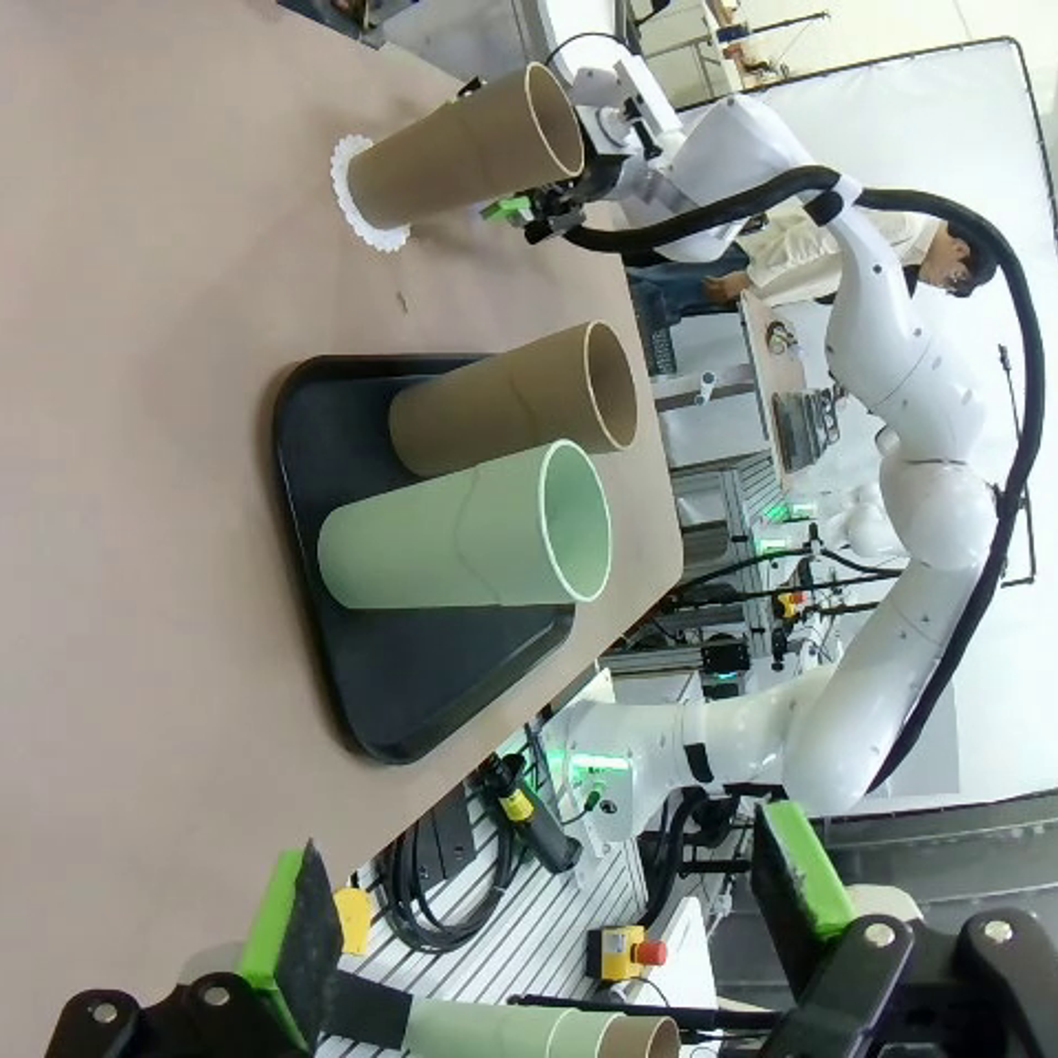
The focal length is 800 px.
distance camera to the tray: 20.5 inches
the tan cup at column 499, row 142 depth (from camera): 18.7 inches
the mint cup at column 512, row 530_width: 2.8 inches
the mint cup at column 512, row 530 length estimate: 6.7 inches
